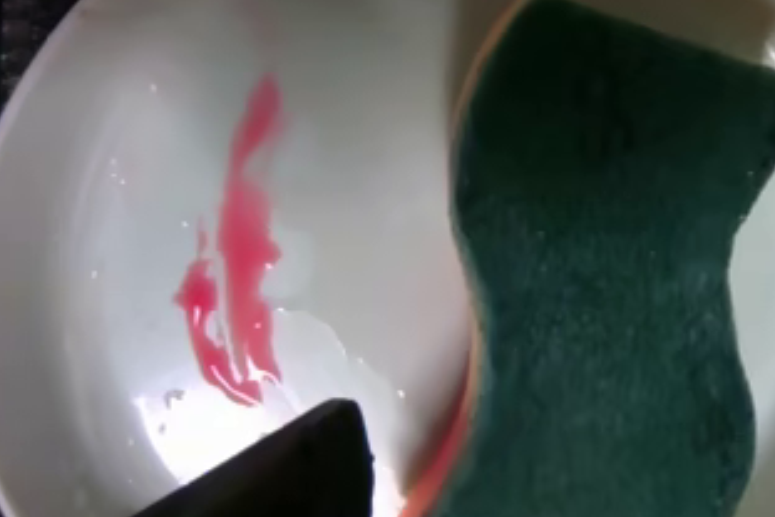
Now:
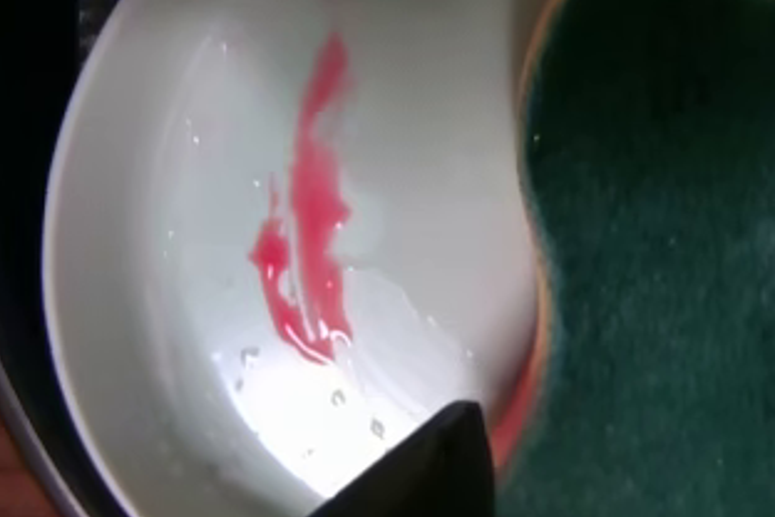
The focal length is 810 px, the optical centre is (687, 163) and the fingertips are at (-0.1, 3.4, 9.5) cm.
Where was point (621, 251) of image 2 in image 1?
[550, 293]
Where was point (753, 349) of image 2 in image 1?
[681, 386]
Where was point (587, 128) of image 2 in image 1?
[516, 172]
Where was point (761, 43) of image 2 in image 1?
[687, 91]
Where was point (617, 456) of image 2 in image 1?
[545, 495]
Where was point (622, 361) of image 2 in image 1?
[550, 401]
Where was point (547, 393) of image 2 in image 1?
[476, 434]
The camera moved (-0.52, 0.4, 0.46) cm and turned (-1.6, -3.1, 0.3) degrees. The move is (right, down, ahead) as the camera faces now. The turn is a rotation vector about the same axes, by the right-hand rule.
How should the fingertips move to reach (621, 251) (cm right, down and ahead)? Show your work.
In image 1: (550, 293)
Lens distortion: small
With the camera's turn undone = (550, 293) rotated by (1.6, 3.1, -0.3) degrees = (596, 270)
Disparity in x = 596 - 621 = -25 px
Pixels from centre = 596 - 687 = -91 px
Depth = (focal length × move right - pixels from centre × move ahead) / disparity = (810 × (-0.52) - (-91) × 0.46) / (-25) = (-421.2 - (-41.86)) / (-25) = -379.34 / (-25) = 15.2 cm
Right of the camera = (x - centre x) × depth / focal length = (621 - 687) × 15.2 / 810 = -1.2 cm
Down from the camera = (y - centre y) × depth / focal length = (251 - 163) × 15.2 / 810 = 1.7 cm
From the fingertips = (right, down, depth) - fingertips = (-1.2, 1.7, 15.2) - (-0.1, 3.4, 9.5) = (-1.1, -1.7, 5.7) cm
Between the fingers? no
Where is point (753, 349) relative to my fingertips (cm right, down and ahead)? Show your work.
In image 1: (681, 386)
Lens distortion: small
With the camera's turn undone = (681, 386) rotated by (1.6, 3.1, -0.3) degrees = (726, 362)
Disparity in x = 726 - 753 = -27 px
Pixels from centre = 726 - 687 = 39 px
Depth = (focal length × move right - pixels from centre × move ahead) / disparity = (810 × (-0.52) - 39 × 0.46) / (-27) = (-421.2 - 17.94) / (-27) = -439.14 / (-27) = 16.3 cm
Right of the camera = (x - centre x) × depth / focal length = (753 - 687) × 16.3 / 810 = 1.3 cm
Down from the camera = (y - centre y) × depth / focal length = (349 - 163) × 16.3 / 810 = 3.7 cm
From the fingertips = (right, down, depth) - fingertips = (1.3, 3.7, 16.3) - (-0.1, 3.4, 9.5) = (1.4, 0.3, 6.8) cm
Between the fingers? no
